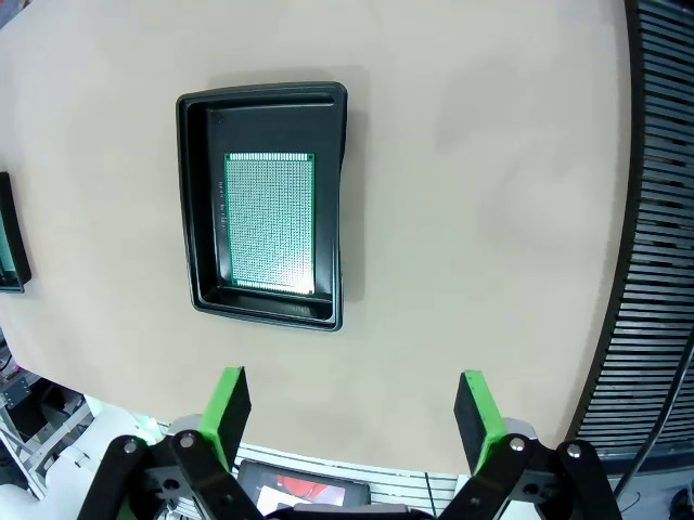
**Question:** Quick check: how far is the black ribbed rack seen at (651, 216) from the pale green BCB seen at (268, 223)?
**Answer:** Approx. 0.306 meters.

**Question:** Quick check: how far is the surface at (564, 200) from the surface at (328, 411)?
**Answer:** Approx. 0.295 meters.

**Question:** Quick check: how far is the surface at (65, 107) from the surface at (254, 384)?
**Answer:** Approx. 0.381 meters.

